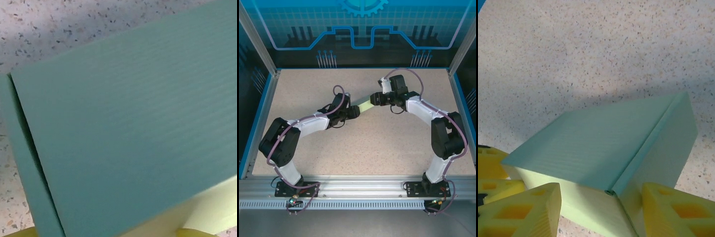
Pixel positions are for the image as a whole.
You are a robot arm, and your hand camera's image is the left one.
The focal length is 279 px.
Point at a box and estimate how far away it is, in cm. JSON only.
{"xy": [180, 112], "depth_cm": 9.8}
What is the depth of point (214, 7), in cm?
14.7
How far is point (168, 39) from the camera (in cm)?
13.1
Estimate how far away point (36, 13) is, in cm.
18.1
